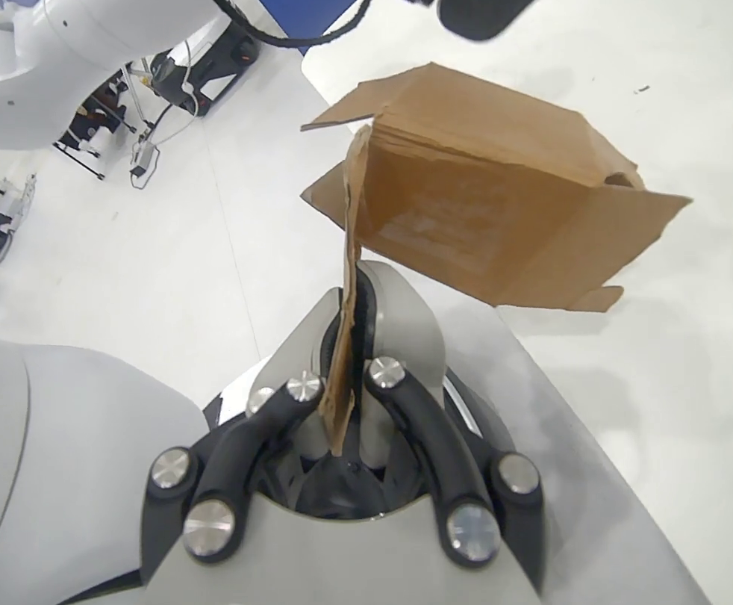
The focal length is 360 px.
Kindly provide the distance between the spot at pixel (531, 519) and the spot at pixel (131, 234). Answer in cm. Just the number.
269.9
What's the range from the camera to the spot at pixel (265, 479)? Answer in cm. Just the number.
7.3
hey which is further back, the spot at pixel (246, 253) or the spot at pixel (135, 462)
spot at pixel (246, 253)
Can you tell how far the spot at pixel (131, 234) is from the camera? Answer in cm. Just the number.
220.7
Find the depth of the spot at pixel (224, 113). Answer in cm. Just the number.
213.0
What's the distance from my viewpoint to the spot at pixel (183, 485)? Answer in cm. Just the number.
6.8
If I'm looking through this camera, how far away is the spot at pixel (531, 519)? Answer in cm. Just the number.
6.7
